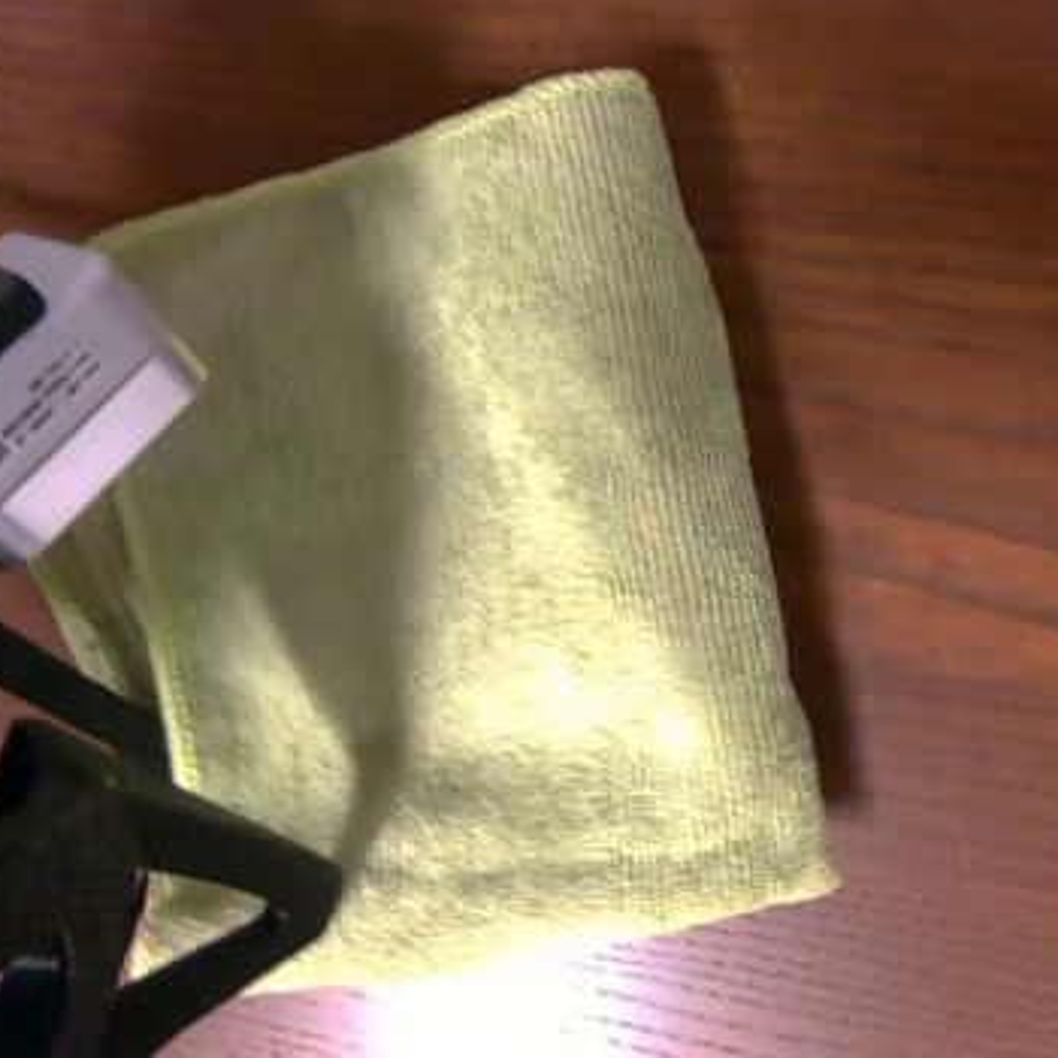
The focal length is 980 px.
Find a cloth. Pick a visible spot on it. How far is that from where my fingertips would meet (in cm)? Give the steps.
Where the fingertips would meet: at (596, 869), depth ≈ 9.5 cm
Cloth: at (457, 545), depth ≈ 20.6 cm
Ahead = object depth - fingertip depth = 20.6 - 9.5 = 11.1 cm
Right of the fingertips ≈ -2.9 cm
Down from the fingertips ≈ -2.7 cm
Total distance = √(ahead² + right² + down²) = √(11.1² + (-2.9)² + (-2.7)²) = 11.8 cm
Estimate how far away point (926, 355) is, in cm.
19.9
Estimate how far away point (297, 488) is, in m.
0.212
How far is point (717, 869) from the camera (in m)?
0.200
